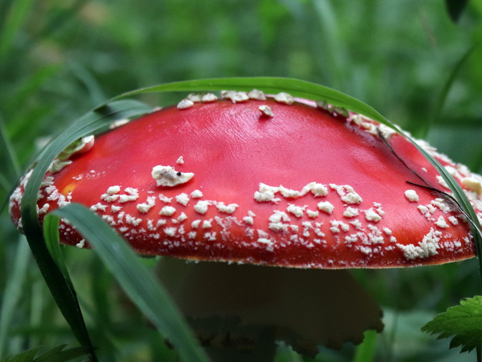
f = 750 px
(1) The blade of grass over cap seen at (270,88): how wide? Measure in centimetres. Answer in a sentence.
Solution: The breadth of the blade of grass over cap seen at (270,88) is about 0.5 cm.
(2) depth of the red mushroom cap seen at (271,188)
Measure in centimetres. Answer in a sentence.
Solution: Seen from the camera, the red mushroom cap seen at (271,188) lies at a depth of 18.8 cm.
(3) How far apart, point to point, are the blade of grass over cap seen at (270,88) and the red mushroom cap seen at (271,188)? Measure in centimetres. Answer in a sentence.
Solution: The 3D distance between the blade of grass over cap seen at (270,88) and the red mushroom cap seen at (271,188) comes to 4.2 cm.
